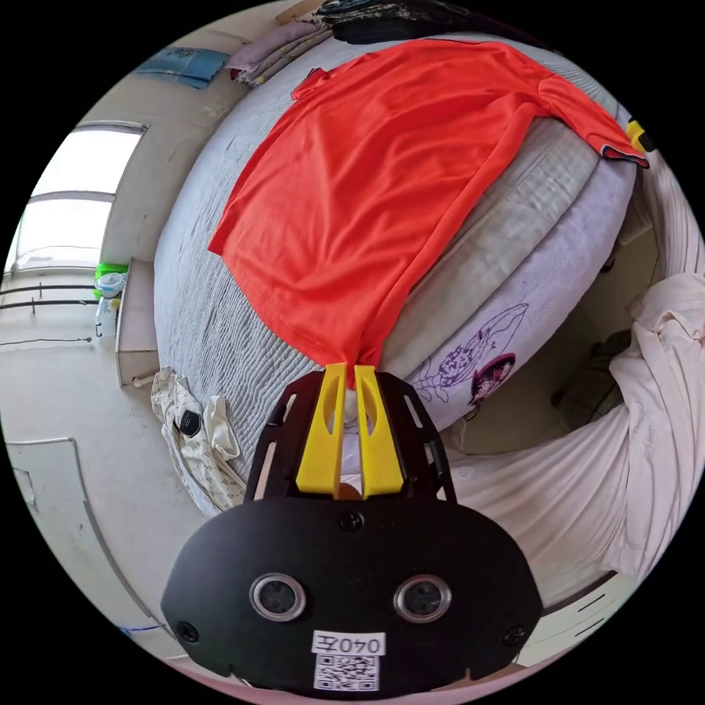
As for point (368, 188) and point (376, 453), the farther away is point (368, 188).
Point (236, 463) lies at roughly 35.1 cm from the camera.
Point (369, 459) is at a depth of 7.1 cm.
Of the pair point (461, 239) and point (284, 455), the one farther out is point (461, 239).
In this image, the depth of point (422, 277) is roughly 16.6 cm.
